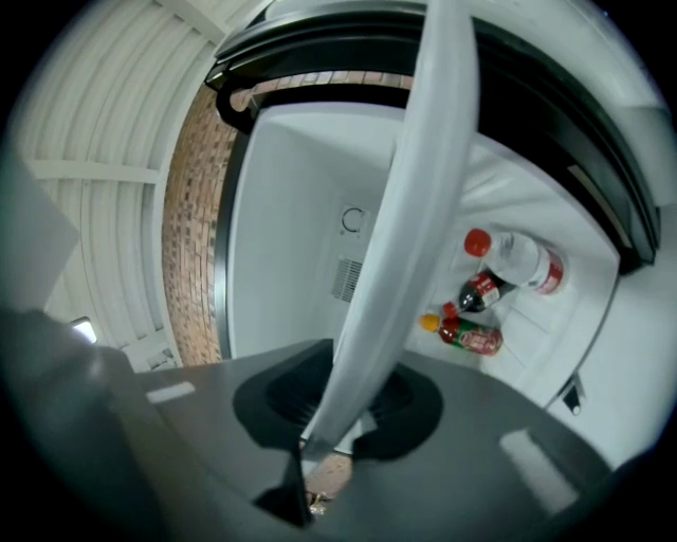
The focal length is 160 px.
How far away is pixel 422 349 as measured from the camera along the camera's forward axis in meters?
0.292

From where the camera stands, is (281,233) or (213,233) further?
(213,233)

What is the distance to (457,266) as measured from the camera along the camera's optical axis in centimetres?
24.9

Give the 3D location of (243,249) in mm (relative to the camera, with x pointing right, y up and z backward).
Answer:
(-88, 17, -130)

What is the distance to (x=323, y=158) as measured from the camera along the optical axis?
0.152m

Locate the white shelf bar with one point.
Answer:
[412, 212]

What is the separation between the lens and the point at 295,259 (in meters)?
0.211

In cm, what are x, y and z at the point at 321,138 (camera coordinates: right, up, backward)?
(-1.8, 11.2, -11.5)

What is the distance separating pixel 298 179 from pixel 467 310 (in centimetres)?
32.3

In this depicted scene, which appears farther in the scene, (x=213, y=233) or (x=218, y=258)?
(x=213, y=233)

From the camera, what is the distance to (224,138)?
483 millimetres

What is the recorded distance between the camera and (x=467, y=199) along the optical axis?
0.139 metres

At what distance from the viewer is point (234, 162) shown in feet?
0.340

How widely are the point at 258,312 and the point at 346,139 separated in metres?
0.196

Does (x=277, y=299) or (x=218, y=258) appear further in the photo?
(x=277, y=299)

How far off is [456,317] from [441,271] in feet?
0.281

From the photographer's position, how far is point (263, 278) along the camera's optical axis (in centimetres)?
16.4

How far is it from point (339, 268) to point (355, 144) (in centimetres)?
22.5
